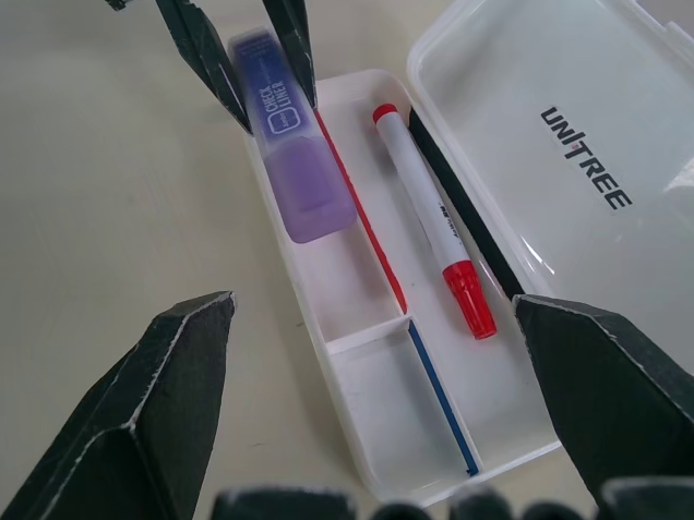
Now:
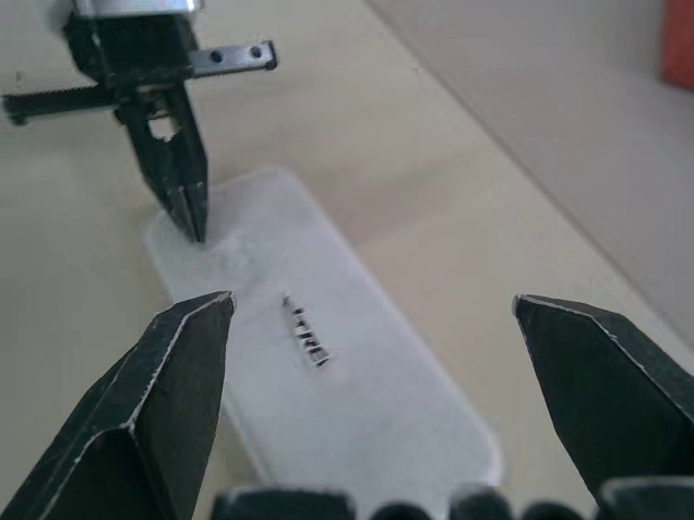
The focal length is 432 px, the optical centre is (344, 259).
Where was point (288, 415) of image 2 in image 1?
[351, 349]
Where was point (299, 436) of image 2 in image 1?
[363, 372]
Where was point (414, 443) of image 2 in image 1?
[494, 390]
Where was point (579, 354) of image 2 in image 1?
on the gripper
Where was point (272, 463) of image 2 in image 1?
[332, 398]
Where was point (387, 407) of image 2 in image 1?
[465, 348]
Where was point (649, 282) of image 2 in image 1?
out of view
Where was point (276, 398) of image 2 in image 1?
[338, 329]
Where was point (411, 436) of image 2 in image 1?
[492, 383]
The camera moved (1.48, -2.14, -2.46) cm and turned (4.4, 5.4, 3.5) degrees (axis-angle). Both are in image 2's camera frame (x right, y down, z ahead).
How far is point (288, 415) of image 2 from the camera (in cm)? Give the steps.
In image 1: (351, 349)
Lens distortion: small
Corrected for the turn = (351, 349) rotated by (-4.4, -5.4, -3.5) degrees = (317, 385)
Parallax in y = 385 - 415 = -30 px
Pixels from centre = 385 - 259 = 126 px
Depth = (focal length × move down - pixels from centre × move ahead) / parallax = (432 × (-2.14) - 126 × (-2.46)) / (-30) = (-924.48 - (-309.96)) / (-30) = -614.52 / (-30) = 20.5 cm
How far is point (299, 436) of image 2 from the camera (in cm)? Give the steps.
In image 1: (363, 372)
Lens distortion: small
Corrected for the turn = (363, 372) rotated by (-4.4, -5.4, -3.5) degrees = (330, 408)
Parallax in x = 330 - 299 = 31 px
Pixels from centre = 330 - 344 = -14 px
Depth = (focal length × move right - pixels from centre × move ahead) / parallax = (432 × 1.48 - (-14) × (-2.46)) / 31 = (639.36 - 34.44) / 31 = 604.92 / 31 = 19.5 cm
